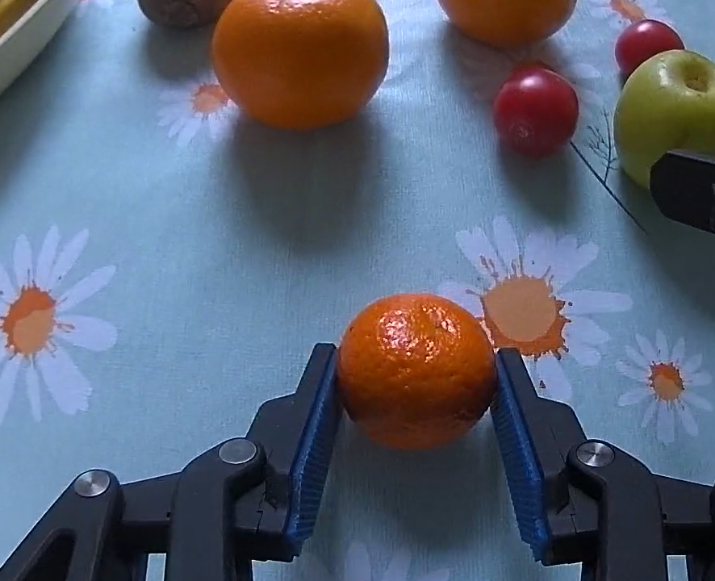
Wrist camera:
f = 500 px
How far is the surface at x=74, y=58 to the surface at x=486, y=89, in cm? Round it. About 18 cm apart.
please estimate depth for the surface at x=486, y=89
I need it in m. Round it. Maybe 0.17 m.
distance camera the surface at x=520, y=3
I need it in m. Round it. 0.15 m from the camera.
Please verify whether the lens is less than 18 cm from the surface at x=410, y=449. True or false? True.
